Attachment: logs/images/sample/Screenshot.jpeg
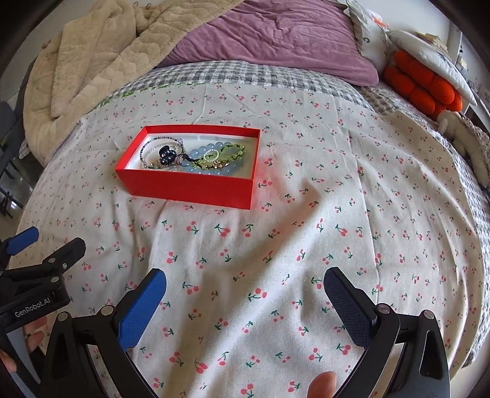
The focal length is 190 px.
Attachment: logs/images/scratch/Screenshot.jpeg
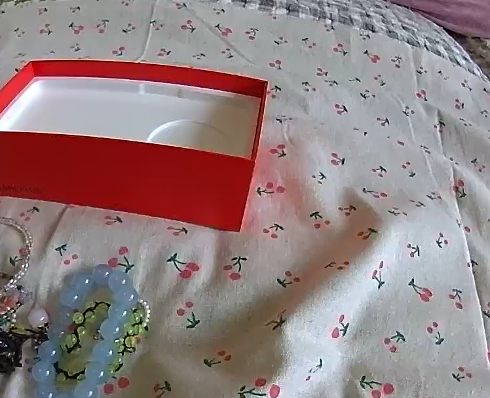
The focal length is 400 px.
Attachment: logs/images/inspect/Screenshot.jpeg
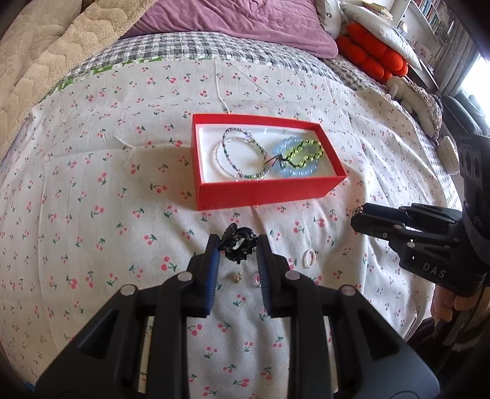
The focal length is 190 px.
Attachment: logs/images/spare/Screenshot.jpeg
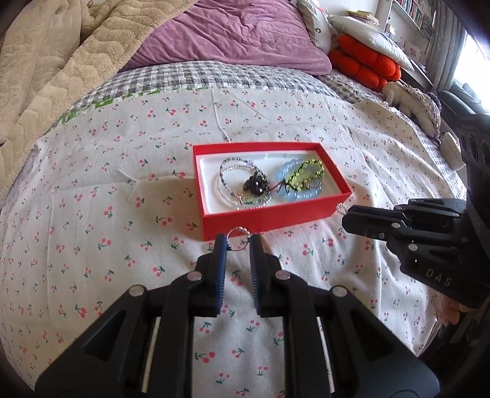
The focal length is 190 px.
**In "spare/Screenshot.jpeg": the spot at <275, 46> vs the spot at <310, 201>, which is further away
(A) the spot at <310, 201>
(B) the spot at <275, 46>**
B

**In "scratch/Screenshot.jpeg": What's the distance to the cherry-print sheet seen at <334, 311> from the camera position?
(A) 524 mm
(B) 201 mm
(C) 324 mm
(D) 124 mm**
B

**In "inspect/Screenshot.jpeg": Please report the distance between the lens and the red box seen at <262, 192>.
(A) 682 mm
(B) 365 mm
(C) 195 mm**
C

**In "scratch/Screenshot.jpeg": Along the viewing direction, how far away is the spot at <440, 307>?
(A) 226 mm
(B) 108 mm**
A

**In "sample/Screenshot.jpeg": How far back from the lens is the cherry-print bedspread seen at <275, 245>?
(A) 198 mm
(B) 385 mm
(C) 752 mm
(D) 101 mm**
A

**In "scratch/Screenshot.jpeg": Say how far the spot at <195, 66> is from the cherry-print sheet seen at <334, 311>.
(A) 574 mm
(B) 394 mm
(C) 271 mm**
C

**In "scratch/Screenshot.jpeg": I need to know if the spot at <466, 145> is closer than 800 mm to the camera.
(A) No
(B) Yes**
B

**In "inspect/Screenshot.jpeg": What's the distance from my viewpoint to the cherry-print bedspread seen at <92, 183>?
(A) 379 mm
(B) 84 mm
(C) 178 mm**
C

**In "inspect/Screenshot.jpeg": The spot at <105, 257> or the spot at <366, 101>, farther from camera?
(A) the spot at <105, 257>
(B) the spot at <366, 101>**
B

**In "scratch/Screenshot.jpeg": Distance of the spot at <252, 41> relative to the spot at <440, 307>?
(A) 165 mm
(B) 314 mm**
B

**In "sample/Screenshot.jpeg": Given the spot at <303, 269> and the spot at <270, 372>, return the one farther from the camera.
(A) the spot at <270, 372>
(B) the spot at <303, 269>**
B

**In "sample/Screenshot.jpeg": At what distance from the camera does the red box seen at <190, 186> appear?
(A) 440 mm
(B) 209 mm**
B

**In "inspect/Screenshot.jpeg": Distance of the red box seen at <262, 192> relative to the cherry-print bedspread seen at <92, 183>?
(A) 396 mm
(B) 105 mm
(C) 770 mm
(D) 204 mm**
D

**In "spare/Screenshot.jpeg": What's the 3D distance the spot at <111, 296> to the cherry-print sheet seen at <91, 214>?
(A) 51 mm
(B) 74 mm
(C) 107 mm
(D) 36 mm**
C

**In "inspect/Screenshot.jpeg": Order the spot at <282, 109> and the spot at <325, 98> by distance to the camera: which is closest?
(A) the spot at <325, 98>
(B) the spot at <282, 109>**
B

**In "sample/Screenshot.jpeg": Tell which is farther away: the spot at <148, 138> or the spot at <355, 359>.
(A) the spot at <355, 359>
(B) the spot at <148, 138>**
B

